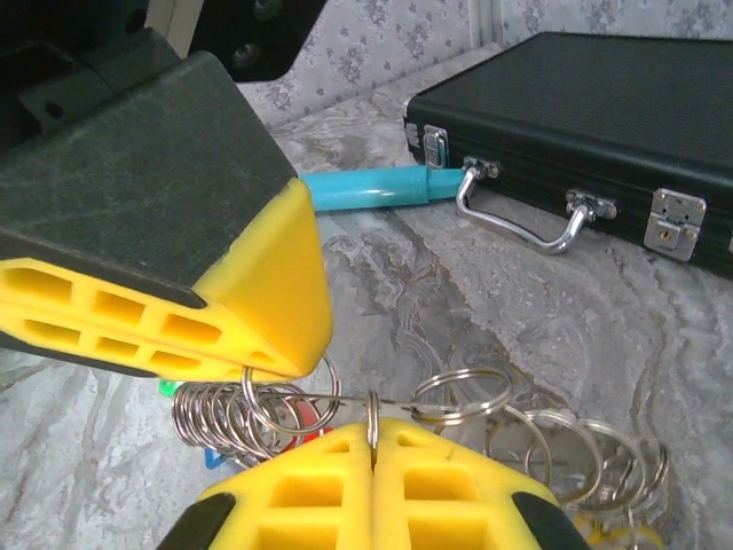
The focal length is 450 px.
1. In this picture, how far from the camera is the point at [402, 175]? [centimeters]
About 37.0cm.
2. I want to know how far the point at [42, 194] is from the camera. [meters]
About 0.062m.
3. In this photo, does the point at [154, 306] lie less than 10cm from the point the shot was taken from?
Yes.
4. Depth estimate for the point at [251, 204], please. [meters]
About 0.082m.
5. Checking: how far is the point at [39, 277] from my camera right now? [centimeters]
About 7.0cm.
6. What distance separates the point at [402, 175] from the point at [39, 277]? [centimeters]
About 32.2cm.
